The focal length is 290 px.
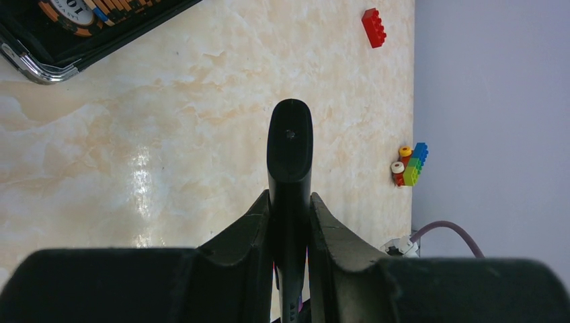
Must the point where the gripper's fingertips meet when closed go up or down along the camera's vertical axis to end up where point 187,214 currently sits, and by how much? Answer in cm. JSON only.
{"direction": "down", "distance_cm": 3.0}

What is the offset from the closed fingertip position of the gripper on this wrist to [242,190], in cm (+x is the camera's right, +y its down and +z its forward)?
(-5.2, 1.3, 17.1)

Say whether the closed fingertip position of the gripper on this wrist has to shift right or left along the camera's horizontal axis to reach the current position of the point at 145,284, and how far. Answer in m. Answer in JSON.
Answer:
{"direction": "left", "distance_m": 0.016}

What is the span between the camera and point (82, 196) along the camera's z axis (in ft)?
0.669

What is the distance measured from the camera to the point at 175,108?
0.840 feet

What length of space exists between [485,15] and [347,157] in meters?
0.589

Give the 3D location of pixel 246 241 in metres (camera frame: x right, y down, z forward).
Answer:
(-0.013, 0.024, 0.087)

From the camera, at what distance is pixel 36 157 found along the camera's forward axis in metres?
0.184

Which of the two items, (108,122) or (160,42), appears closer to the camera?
(108,122)

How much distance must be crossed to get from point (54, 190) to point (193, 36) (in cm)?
17.0

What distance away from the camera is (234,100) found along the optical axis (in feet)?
1.009

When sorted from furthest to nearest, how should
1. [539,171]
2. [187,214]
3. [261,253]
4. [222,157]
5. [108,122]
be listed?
[539,171] > [222,157] > [187,214] > [108,122] > [261,253]

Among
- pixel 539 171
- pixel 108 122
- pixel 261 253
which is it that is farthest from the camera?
pixel 539 171

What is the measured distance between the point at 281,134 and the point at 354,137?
43.8cm

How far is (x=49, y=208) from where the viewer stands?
190 mm

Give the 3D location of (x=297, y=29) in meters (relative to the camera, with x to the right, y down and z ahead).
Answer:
(0.010, -0.176, 0.388)

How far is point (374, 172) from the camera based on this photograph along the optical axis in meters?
0.594

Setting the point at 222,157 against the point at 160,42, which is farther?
the point at 222,157

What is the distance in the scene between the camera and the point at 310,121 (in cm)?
10.3

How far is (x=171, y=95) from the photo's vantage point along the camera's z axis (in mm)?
254

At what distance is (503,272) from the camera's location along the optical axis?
34mm

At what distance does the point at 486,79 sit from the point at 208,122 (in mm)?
755

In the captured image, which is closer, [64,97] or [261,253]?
[261,253]

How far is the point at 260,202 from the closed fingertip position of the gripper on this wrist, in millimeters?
24

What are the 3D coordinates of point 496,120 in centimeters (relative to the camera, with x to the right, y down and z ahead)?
(51.8, -10.4, 72.0)

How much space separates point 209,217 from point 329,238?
8.64 inches

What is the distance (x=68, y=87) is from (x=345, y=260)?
0.220 m
